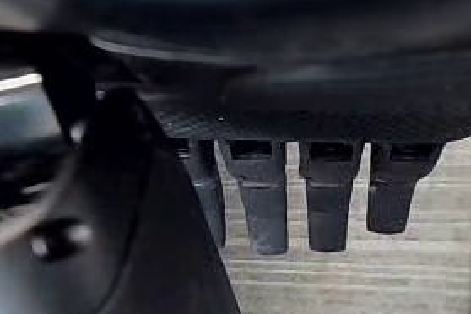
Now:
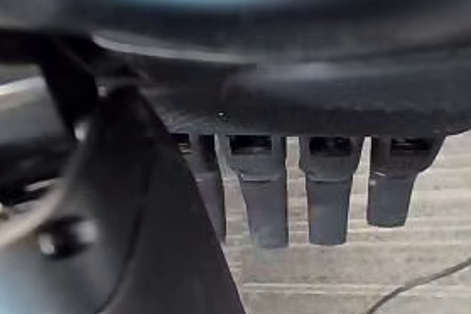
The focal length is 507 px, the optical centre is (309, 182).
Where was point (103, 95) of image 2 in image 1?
on the gripper
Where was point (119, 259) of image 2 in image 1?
on the gripper
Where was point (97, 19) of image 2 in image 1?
on the gripper
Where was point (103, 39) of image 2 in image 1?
on the gripper
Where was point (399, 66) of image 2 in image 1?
on the gripper
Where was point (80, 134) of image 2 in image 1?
on the gripper
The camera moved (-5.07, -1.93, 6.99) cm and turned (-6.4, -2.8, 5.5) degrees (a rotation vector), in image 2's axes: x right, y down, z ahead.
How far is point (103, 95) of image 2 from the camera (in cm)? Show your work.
Same point in image 1: it moves with the camera, so can't triangulate
Depth ≈ 6.3 cm
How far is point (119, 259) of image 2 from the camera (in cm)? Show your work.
Same point in image 1: it moves with the camera, so can't triangulate
Depth ≈ 5.6 cm
